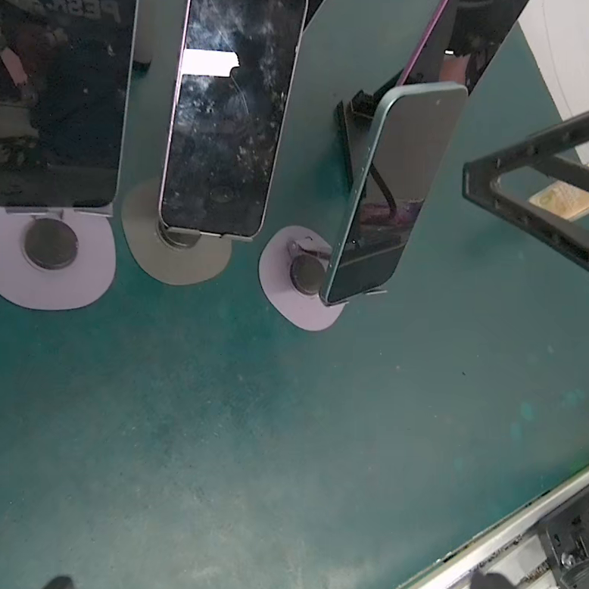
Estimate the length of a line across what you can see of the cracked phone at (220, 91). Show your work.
Physical size ≈ 6.8 cm
Edges: (176, 84), (286, 102)
Size in pixels = √((286 − 176)² + (102 − 84)²) = 111 px
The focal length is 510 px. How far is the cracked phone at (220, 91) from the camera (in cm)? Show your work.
Depth = focal length × physical size / size in pixels = 510 × 6.8 / 111 = 31.2 cm
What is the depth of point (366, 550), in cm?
38.4
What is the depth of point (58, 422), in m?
0.31
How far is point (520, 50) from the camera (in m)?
0.72
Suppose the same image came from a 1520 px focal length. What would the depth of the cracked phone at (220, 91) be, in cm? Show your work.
Depth = focal length × physical size / size in pixels = 1520 × 6.8 / 111 = 93.1 cm
